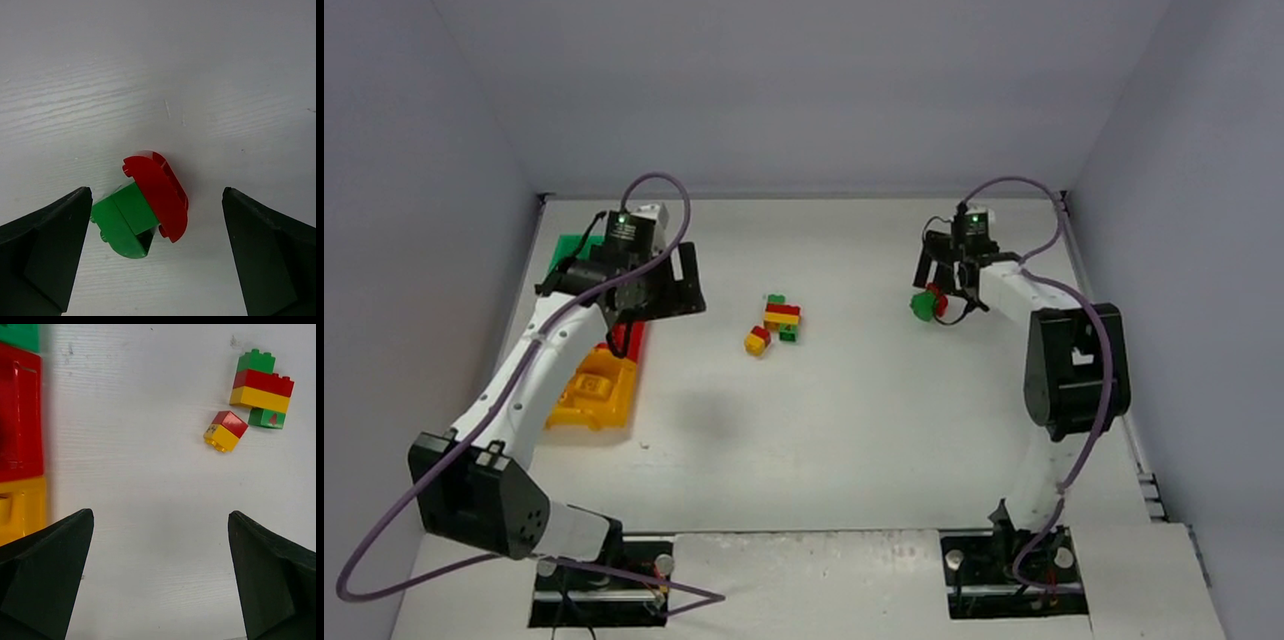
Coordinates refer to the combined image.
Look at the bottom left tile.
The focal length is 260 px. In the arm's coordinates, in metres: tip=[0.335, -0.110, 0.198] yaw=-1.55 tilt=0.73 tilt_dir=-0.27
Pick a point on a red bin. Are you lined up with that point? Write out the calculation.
Red bin: pixel (6, 409)
Going straight down, the gripper lands at: (129, 472)
Error right in the image ~ -0.130 m
Error up in the image ~ 0.073 m
Image right, in the arm's axes = (cos(yaw), sin(yaw)) = (cos(-1.55), sin(-1.55)) = (0.021, -1.000)
Image up, in the arm's axes = (-sin(yaw), cos(yaw)) = (1.000, 0.021)
Move = error right * image right + error up * image up = -0.130 * (0.021, -1.000) + 0.073 * (1.000, 0.021) = (0.070, 0.132) m
New position = tip + move = (0.335, -0.110) + (0.070, 0.132) = (0.405, 0.022) m
Length of the move = sqrt(0.070**2 + 0.132**2) = 0.149 m
Lined up (within 0.02 m)? 0.149 >= 0.02, so no
